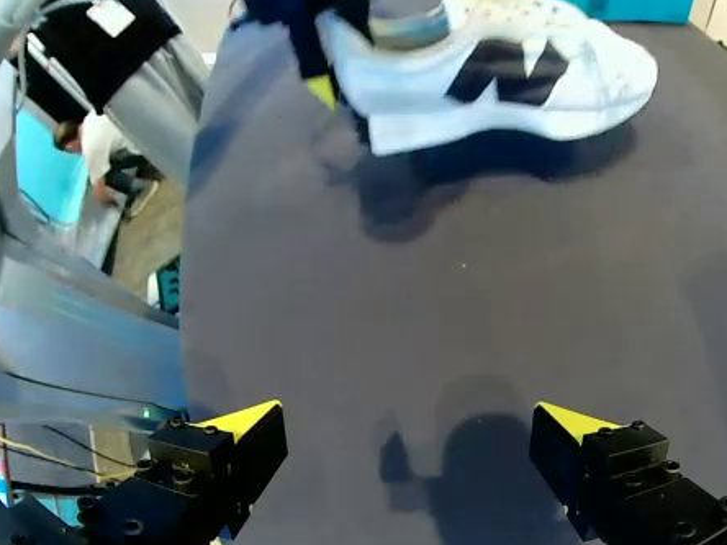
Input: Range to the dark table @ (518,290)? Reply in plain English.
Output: Measured from the camera, the dark table @ (518,290) is 10.1 in away.
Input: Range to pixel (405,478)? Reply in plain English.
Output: Measured from the camera, pixel (405,478) is 9.2 in away.
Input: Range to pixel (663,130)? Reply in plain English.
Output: Measured from the camera, pixel (663,130) is 10.1 in away.
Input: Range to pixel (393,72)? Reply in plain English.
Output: Measured from the camera, pixel (393,72) is 8.5 in away.
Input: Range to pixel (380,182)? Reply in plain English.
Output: Measured from the camera, pixel (380,182) is 13.4 in away.
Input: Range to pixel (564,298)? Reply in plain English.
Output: Measured from the camera, pixel (564,298) is 9.5 in away.
